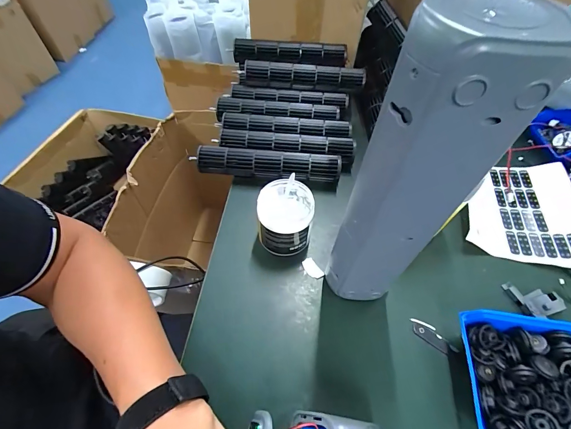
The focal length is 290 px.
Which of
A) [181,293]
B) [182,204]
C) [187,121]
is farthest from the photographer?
[182,204]

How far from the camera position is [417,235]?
9.58 inches

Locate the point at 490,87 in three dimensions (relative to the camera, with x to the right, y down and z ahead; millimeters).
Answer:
(97, -60, 138)

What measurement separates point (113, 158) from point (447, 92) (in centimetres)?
155.7

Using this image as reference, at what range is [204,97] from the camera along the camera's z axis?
1.22 meters

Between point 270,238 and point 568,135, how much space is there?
548mm

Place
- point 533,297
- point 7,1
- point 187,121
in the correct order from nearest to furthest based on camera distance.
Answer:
point 533,297 < point 187,121 < point 7,1

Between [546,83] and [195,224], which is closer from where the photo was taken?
[546,83]

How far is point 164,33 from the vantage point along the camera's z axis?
1046 millimetres

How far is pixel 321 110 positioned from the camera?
0.55 m

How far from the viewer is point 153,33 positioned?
1062mm

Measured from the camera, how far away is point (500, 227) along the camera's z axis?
1.458 feet

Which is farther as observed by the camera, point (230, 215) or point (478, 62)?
point (230, 215)

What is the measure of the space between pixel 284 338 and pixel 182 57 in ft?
3.83

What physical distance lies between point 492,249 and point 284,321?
31.4 centimetres

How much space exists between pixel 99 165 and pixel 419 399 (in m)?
1.49

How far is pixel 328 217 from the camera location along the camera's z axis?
0.44 meters

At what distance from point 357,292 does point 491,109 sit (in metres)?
0.25

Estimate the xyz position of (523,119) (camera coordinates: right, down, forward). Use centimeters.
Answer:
(12.5, -5.0, 15.4)

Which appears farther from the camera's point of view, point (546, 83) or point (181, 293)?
point (181, 293)

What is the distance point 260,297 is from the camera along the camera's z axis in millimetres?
382

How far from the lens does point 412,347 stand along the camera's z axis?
34.7cm

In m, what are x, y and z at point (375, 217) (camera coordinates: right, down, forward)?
(0.074, 0.002, 0.242)
